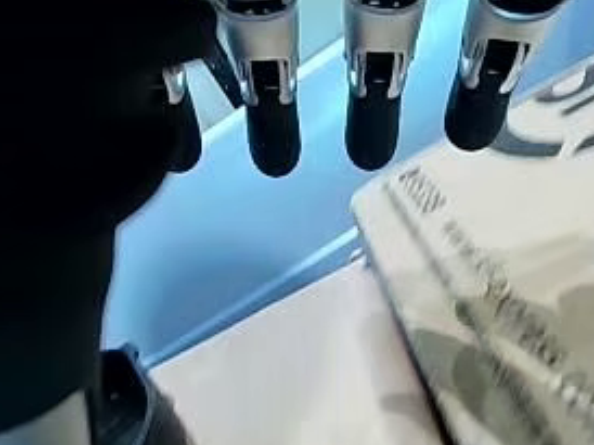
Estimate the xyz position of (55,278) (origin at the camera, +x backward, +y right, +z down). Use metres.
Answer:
(-0.061, -0.021, 0.005)

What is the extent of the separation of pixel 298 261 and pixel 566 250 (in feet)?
0.634

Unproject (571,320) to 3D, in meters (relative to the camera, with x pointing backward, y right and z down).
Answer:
(-0.161, 0.067, 0.024)

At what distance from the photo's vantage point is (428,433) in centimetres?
16.8

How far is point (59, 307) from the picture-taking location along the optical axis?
6.2 cm

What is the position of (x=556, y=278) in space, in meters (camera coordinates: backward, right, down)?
(-0.179, 0.069, 0.015)

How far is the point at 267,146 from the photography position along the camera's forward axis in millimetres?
166

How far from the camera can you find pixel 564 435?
0.133 m

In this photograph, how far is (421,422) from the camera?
17.3cm

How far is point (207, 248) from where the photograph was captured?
360mm

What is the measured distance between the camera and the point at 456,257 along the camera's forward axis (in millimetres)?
217

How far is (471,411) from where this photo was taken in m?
0.153

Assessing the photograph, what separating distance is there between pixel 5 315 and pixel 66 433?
1.7cm

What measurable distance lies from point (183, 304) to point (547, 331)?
247 mm

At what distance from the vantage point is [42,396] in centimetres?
6.6

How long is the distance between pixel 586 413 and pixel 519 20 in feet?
0.257
